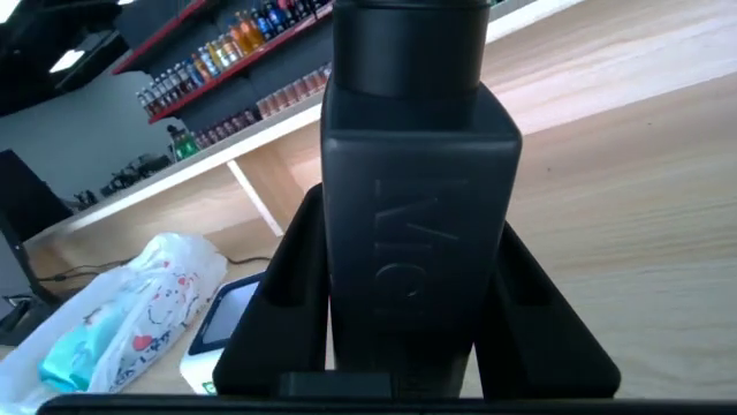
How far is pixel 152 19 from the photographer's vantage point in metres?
2.207

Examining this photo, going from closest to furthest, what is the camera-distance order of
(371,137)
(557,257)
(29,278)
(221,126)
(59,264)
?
(371,137) < (557,257) < (29,278) < (59,264) < (221,126)

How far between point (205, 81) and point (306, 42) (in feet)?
2.142

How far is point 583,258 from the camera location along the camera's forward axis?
0.972 feet

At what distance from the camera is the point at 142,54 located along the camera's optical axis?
2.243 metres

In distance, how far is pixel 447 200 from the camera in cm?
6.8

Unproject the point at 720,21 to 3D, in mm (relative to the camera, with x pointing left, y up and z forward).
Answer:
(-362, 192, 385)

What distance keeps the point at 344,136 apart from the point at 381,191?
1.2cm

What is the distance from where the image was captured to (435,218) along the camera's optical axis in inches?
2.76

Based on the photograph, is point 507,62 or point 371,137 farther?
point 507,62

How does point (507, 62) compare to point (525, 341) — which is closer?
point (525, 341)

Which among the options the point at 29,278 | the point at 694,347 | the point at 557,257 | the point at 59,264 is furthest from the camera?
the point at 59,264

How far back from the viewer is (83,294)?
0.605 meters

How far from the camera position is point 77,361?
1.571 ft

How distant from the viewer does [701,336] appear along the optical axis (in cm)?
21.4

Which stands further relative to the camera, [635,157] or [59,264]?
[59,264]

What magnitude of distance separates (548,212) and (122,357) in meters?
0.515

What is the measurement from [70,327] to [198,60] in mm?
1944

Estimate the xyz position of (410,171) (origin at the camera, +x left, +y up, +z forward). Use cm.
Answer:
(-0.7, 0.6, 6.5)

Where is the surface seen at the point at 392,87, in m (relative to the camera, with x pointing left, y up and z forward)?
(-0.005, 0.022, 0.070)

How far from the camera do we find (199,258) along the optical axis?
586 millimetres
